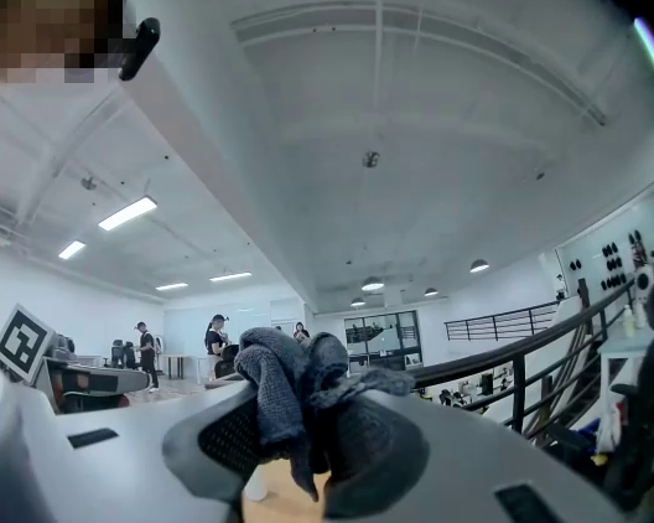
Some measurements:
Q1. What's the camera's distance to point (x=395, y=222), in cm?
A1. Roughly 394.7 cm from the viewpoint.

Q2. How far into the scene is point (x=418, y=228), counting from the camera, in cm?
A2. Looks like 421.4 cm.

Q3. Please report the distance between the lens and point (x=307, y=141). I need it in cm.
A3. 214.8 cm, roughly.

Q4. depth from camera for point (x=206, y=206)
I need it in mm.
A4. About 2911 mm.

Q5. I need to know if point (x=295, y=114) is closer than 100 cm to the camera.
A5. no

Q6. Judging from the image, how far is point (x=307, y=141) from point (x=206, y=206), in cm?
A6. Looks like 210.5 cm.

